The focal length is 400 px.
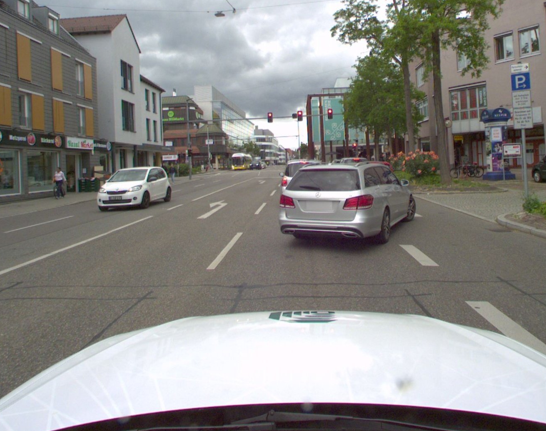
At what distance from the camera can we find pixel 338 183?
264 inches

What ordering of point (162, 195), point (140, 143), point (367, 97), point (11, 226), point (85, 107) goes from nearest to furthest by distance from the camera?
point (11, 226), point (162, 195), point (85, 107), point (367, 97), point (140, 143)

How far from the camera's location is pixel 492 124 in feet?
72.7

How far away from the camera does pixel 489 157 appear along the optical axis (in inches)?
892

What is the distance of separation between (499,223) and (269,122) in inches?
1305

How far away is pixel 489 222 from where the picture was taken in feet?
30.7

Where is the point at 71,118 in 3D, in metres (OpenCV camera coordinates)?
(-12.00, -5.81, 24.36)

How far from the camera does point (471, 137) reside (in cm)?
3590

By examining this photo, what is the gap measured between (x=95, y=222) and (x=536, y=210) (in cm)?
1094

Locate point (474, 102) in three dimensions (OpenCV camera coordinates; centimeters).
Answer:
(1698, -933, 3200)

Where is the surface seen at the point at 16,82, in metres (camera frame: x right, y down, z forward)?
(-12.45, -6.41, 19.69)

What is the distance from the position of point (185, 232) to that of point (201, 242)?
1340mm

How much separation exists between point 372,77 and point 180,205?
18.8 meters

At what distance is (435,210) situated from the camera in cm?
1171

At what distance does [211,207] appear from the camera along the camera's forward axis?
530 inches

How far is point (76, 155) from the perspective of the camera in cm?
2624

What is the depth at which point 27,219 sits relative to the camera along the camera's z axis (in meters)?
13.6

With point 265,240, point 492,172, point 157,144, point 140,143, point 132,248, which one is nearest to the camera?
point 132,248

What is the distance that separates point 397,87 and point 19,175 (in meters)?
24.5

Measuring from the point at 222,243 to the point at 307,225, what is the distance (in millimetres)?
1770

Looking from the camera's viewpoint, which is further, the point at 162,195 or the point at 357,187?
the point at 162,195

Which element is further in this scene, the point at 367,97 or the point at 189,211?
the point at 367,97

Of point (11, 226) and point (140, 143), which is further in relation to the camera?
point (140, 143)
